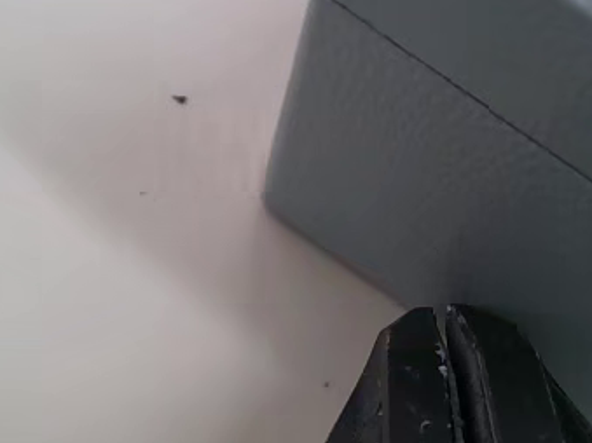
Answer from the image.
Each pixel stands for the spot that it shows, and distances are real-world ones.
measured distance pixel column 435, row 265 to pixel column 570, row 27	3.9 cm
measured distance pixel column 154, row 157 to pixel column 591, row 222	7.1 cm
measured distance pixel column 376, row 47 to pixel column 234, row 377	5.0 cm
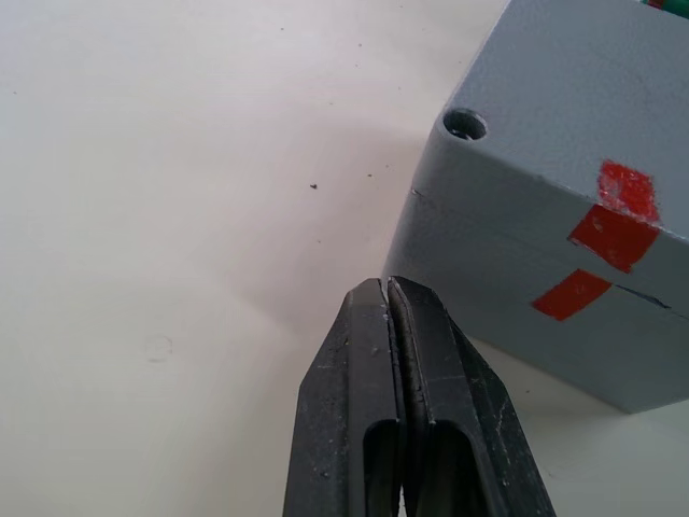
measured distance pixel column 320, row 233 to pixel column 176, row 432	6.4 cm
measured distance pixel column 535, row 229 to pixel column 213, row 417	7.9 cm
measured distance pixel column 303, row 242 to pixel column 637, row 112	8.4 cm
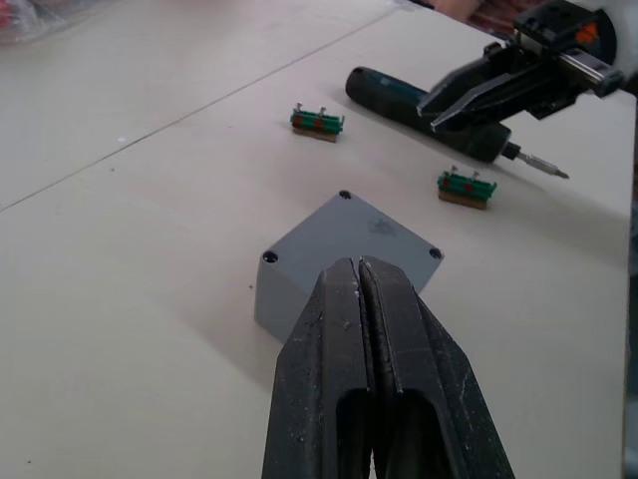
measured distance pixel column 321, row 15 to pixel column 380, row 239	47.3 cm
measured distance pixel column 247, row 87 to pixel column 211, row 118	6.8 cm
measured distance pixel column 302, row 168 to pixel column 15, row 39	29.8 cm
